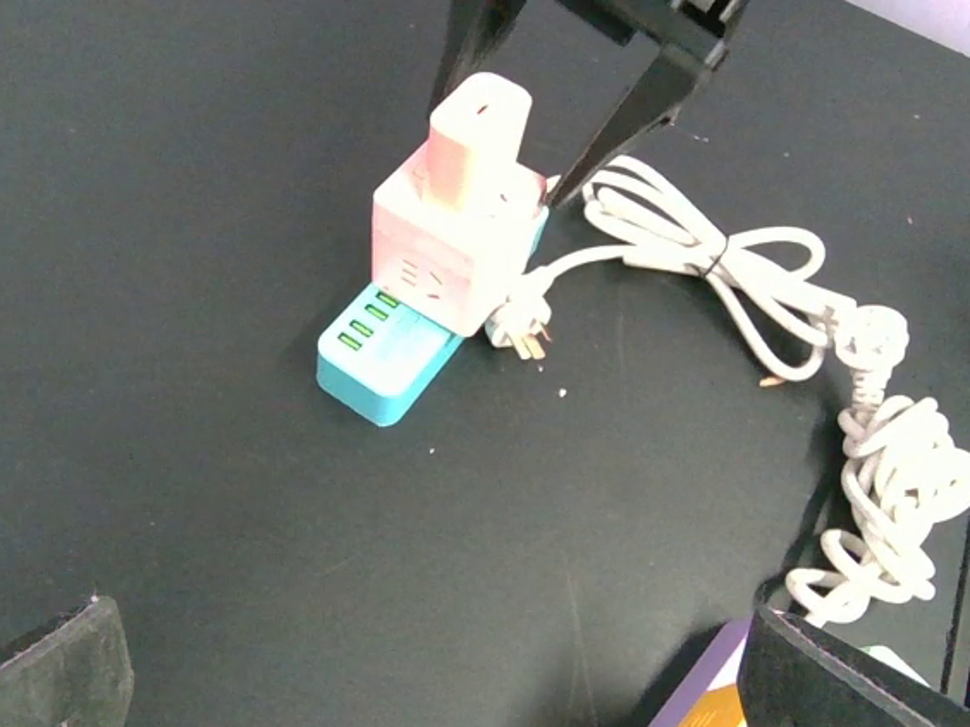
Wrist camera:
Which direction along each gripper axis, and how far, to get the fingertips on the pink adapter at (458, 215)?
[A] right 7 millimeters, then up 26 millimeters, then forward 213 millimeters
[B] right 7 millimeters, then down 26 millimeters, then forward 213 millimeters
[A] right 7 millimeters, then up 26 millimeters, then forward 213 millimeters
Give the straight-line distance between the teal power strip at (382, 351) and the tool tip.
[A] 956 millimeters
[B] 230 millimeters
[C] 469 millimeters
[B] 230 millimeters
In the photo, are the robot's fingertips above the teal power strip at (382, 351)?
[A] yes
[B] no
[B] no
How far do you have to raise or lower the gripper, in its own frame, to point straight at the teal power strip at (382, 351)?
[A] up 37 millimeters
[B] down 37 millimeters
[B] down 37 millimeters
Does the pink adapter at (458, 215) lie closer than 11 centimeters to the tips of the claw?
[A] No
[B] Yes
[A] No
